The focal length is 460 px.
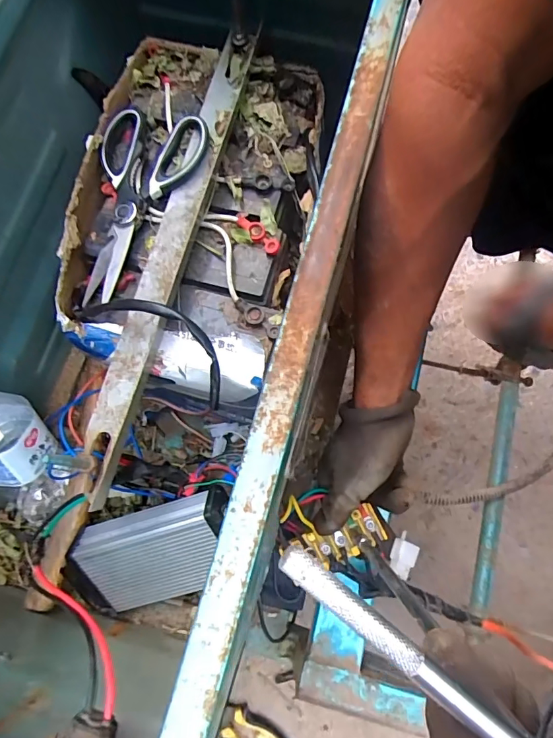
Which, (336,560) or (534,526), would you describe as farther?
(534,526)

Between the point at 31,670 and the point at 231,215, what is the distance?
39.3cm

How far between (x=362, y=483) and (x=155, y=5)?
490mm

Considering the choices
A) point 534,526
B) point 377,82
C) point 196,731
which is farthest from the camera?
point 534,526

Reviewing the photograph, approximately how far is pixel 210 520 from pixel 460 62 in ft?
1.189

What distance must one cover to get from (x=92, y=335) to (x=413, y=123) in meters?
0.286

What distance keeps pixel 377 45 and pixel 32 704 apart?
46.9 centimetres

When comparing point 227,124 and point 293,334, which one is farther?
point 227,124

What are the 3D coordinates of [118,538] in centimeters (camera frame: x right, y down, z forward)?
(-14.5, 15.6, 42.0)

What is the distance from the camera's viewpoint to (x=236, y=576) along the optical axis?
206 mm

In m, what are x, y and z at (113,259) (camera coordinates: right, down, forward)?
(-0.142, -0.095, 0.398)

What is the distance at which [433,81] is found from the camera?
233 mm

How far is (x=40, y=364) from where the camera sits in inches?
19.78

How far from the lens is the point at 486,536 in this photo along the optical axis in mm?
525

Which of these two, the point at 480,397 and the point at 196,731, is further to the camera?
the point at 480,397

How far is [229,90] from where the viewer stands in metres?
0.438

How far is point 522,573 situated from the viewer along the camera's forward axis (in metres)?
0.746

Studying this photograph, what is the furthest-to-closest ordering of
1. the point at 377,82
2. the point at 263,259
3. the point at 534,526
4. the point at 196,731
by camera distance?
the point at 534,526, the point at 263,259, the point at 377,82, the point at 196,731

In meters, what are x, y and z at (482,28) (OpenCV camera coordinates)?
(0.094, -0.156, 0.210)

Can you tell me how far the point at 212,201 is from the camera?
42.5 centimetres

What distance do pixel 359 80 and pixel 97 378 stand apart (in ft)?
1.204

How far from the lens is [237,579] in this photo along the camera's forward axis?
0.675 ft

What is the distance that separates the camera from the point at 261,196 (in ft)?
1.383
